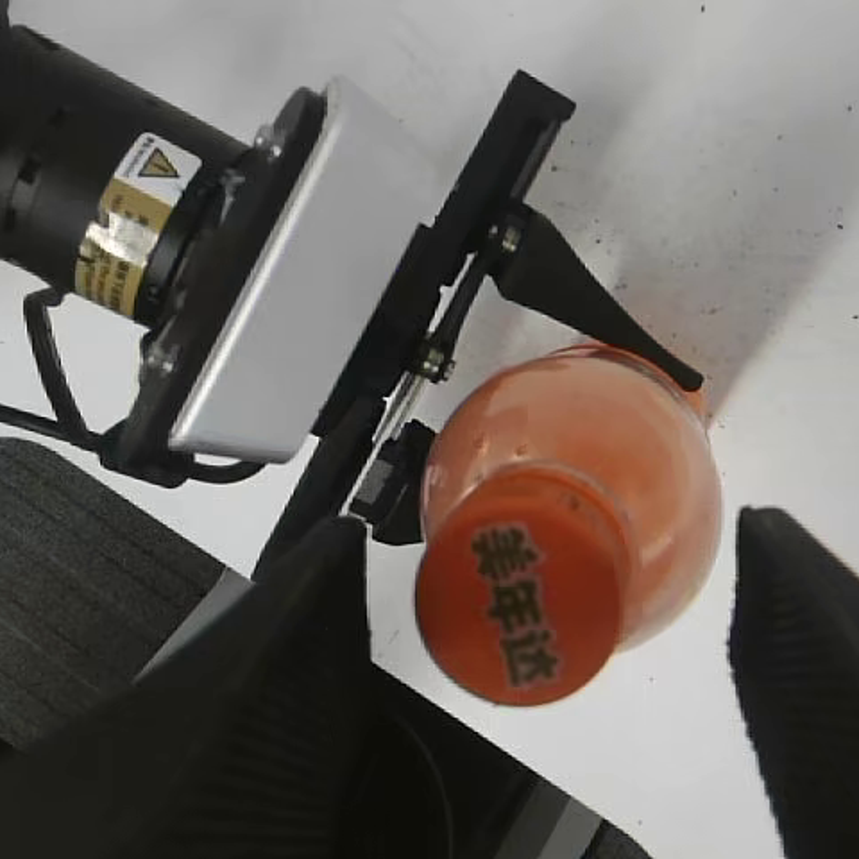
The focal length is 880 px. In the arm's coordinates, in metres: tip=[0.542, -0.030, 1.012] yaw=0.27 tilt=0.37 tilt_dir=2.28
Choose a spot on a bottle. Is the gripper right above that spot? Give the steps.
Bottle: at (569, 491)
Spot straight below the gripper: (552, 580)
Gap right in the picture: about 0.002 m
Gap up in the picture: about 0.012 m
Picture right, in the arm's axes = (cos(yaw), sin(yaw)) = (cos(0.27), sin(0.27)) = (0.964, 0.267)
Picture up, in the arm's axes = (-sin(yaw), cos(yaw)) = (-0.267, 0.964)
Move = gap right * picture right + gap up * picture up = 0.002 * (0.964, 0.267) + 0.012 * (-0.267, 0.964) = (-0.001, 0.012) m
Goal = tip + move = (0.542, -0.030) + (-0.001, 0.012) = (0.541, -0.018) m
Length of the move = sqrt((-0.001)^2 + 0.012^2) = 0.012 m
Lined up (within 0.02 m)? 0.012 < 0.02, so yes
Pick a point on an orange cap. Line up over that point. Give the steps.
Orange cap: at (523, 573)
Spot straight below the gripper: (552, 580)
Gap right in the picture: about -0.004 m
Gap up in the picture: about 0.002 m
Picture right, in the arm's axes = (cos(yaw), sin(yaw)) = (cos(0.27), sin(0.27)) = (0.964, 0.267)
Picture up, in the arm's axes = (-sin(yaw), cos(yaw)) = (-0.267, 0.964)
Move = gap right * picture right + gap up * picture up = -0.004 * (0.964, 0.267) + 0.002 * (-0.267, 0.964) = (-0.004, 0.001) m
Goal = tip + move = (0.542, -0.030) + (-0.004, 0.001) = (0.538, -0.029) m
Length of the move = sqrt((-0.004)^2 + 0.001^2) = 0.004 m
Lined up already (within 0.02 m)? 0.004 < 0.02, so yes
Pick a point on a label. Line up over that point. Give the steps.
Label: at (153, 178)
Spot straight below the gripper: (552, 580)
Gap right in the picture: about -0.108 m
Gap up in the picture: about 0.068 m
Picture right, in the arm's axes = (cos(yaw), sin(yaw)) = (cos(0.27), sin(0.27)) = (0.964, 0.267)
Picture up, in the arm's axes = (-sin(yaw), cos(yaw)) = (-0.267, 0.964)
Move = gap right * picture right + gap up * picture up = -0.108 * (0.964, 0.267) + 0.068 * (-0.267, 0.964) = (-0.122, 0.037) m
Goal = tip + move = (0.542, -0.030) + (-0.122, 0.037) = (0.420, 0.007) m
Length of the move = sqrt((-0.122)^2 + 0.037^2) = 0.127 m
Lined up already (within 0.02 m)? 0.127 >= 0.02, so no
